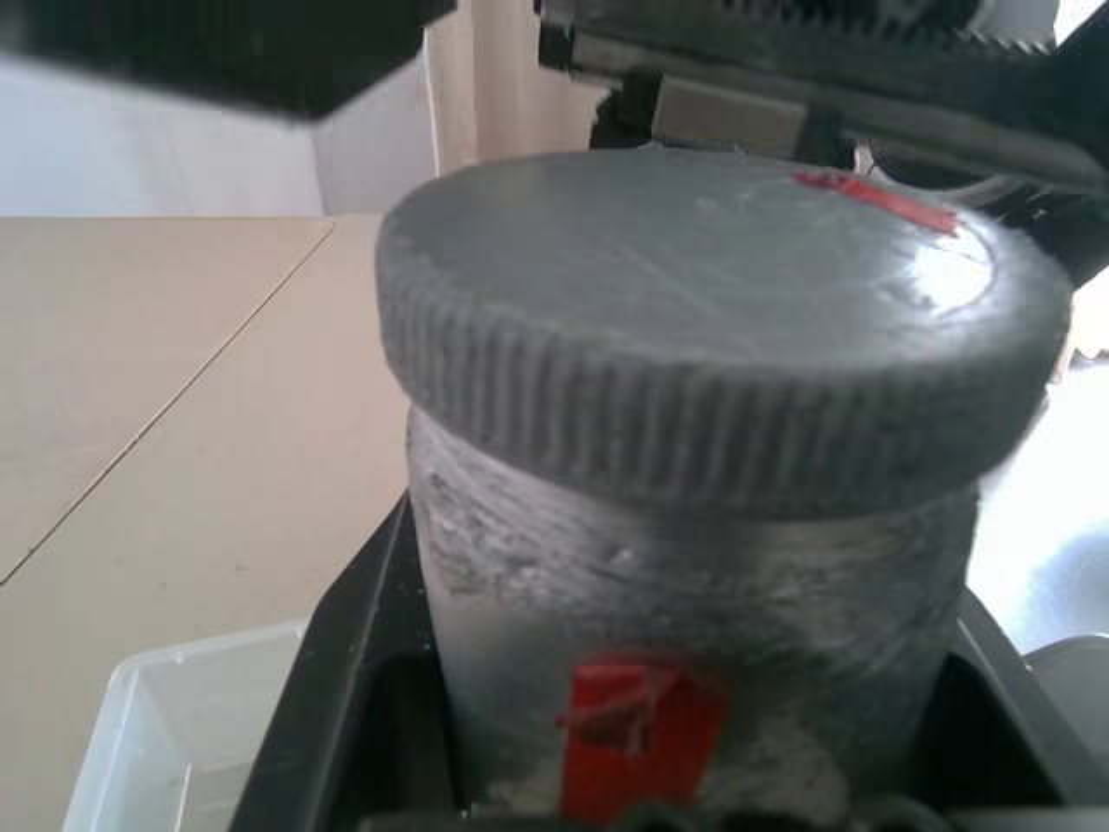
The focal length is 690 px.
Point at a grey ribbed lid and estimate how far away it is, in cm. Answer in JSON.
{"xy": [721, 312], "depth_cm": 5.2}
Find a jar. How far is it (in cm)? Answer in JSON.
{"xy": [692, 600], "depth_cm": 5.6}
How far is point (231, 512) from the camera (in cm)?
31.5
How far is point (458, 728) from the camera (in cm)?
6.4
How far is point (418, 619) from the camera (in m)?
0.065
